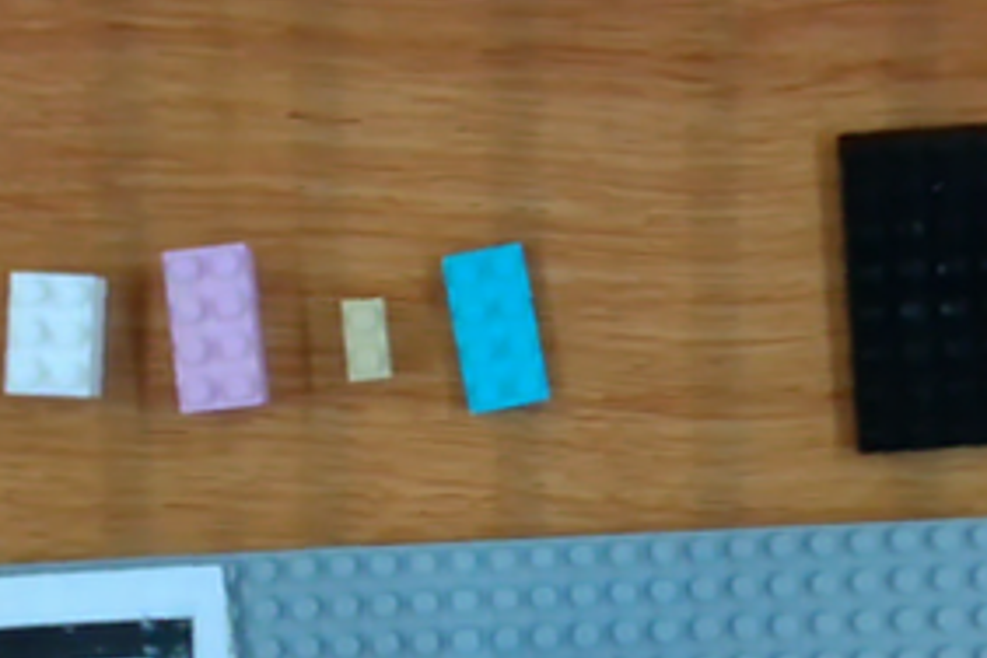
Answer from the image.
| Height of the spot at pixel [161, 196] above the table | 0 inches |
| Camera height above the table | 12 inches |
